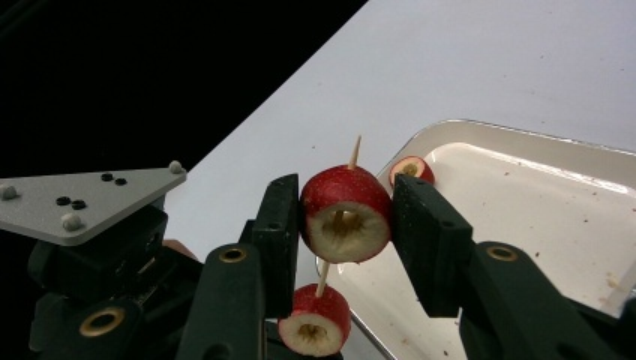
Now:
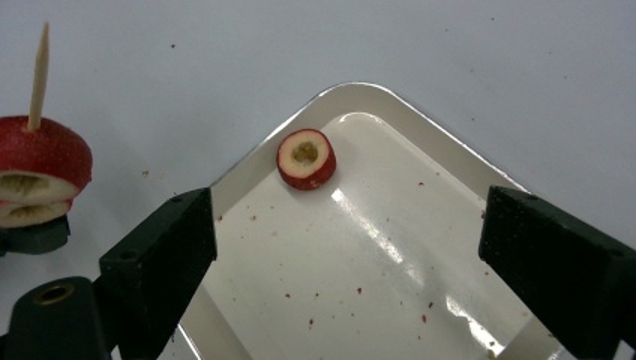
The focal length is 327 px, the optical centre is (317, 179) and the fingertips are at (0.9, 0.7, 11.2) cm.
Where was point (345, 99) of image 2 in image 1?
[435, 136]
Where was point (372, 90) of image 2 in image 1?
[452, 123]
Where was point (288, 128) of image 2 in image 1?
[395, 162]
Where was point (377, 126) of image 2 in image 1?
[464, 149]
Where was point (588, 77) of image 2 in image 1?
out of view
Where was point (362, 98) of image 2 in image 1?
[447, 132]
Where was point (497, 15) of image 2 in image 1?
[545, 53]
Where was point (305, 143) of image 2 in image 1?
[407, 165]
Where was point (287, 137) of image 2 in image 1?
[394, 165]
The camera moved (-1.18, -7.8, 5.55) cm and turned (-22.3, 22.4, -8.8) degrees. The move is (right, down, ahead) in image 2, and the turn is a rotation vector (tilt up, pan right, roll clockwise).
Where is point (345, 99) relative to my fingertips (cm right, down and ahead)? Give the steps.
Match in image 1: (435, 136)
Lens distortion: small
Corrected for the turn = (435, 136) rotated by (22.3, -22.4, 8.8) degrees = (323, 10)
Disparity in y = 10 − 99 = -89 px
Pixels from centre = 10 − 179 = -169 px
Depth = (focal length × move down − pixels from centre × move ahead) / disparity = (327 × (-7.8) − (-169) × 5.55) / (-89) = (-2550.6 − (-937.95)) / (-89) = -1612.65 / (-89) = 18.1 cm
Right of the camera = (x − centre x) × depth / focal length = (345 − 317) × 18.1 / 327 = 1.5 cm
Down from the camera = (y − centre y) × depth / focal length = (99 − 179) × 18.1 / 327 = -4.4 cm
Offset = (right, down, depth) − fingertips = (1.5, -4.4, 18.1) − (0.9, 0.7, 11.2) = (0.6, -5.1, 6.9) cm
Is that point where the fingertips would close? no
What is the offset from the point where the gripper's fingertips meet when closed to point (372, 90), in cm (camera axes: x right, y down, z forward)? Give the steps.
Match in image 1: (452, 123)
Lens distortion: small
Corrected for the turn = (452, 123) rotated by (22.3, -22.4, 8.8) degrees = (342, 0)
Disparity in y = 0 − 90 = -90 px
Pixels from centre = 0 − 179 = -179 px
Depth = (focal length × move down − pixels from centre × move ahead) / disparity = (327 × (-7.8) − (-179) × 5.55) / (-90) = (-2550.6 − (-993.45)) / (-90) = -1557.15 / (-90) = 17.3 cm
Right of the camera = (x − centre x) × depth / focal length = (372 − 317) × 17.3 / 327 = 2.9 cm
Down from the camera = (y − centre y) × depth / focal length = (90 − 179) × 17.3 / 327 = -4.7 cm
Offset = (right, down, depth) − fingertips = (2.9, -4.7, 17.3) − (0.9, 0.7, 11.2) = (2.0, -5.4, 6.1) cm
Is that point where the fingertips would close? no
